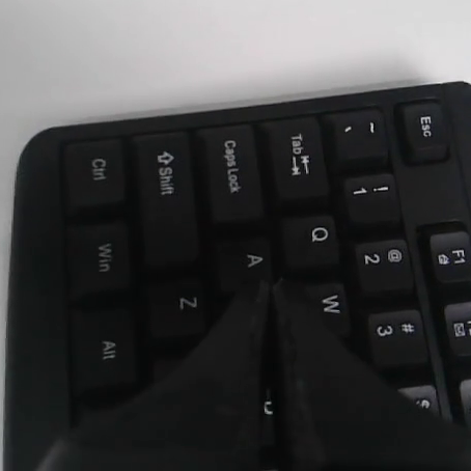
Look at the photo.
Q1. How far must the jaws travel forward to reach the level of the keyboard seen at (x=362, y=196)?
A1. Approximately 3.4 cm

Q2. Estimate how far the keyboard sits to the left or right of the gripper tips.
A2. 2.7 cm to the right

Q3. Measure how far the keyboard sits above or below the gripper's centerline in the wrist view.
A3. 2.5 cm up

